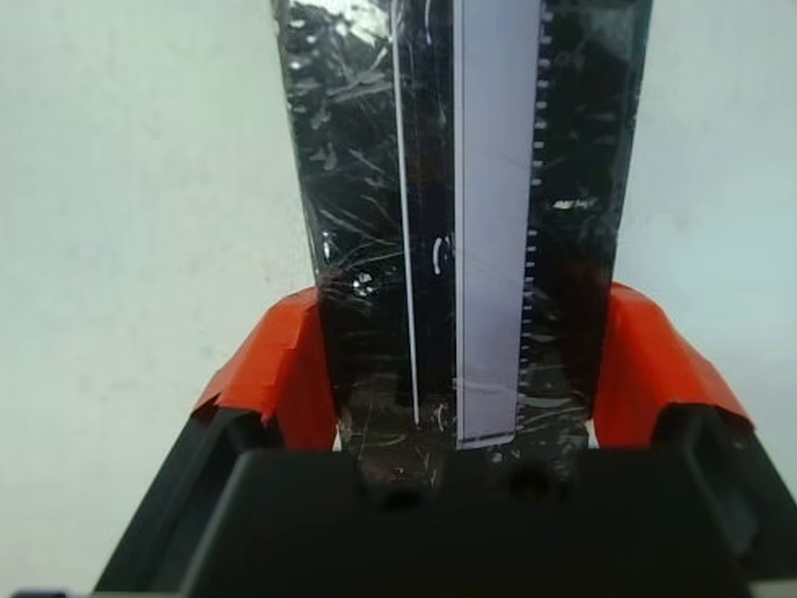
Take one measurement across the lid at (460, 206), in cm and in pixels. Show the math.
True size ≈ 6.1 cm
Edges: (303, 206), (621, 206)
Size in pixels = 621 − 303 = 318 px
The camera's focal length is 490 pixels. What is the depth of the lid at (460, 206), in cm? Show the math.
Distance = focal length × true size / size in pixels = 490 × 6.1 / 318 = 9.4 cm
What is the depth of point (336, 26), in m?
0.079
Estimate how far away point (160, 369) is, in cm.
14.1
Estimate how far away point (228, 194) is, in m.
0.143
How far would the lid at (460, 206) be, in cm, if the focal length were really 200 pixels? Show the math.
Distance = focal length × true size / size in pixels = 200 × 6.1 / 318 = 3.8 cm
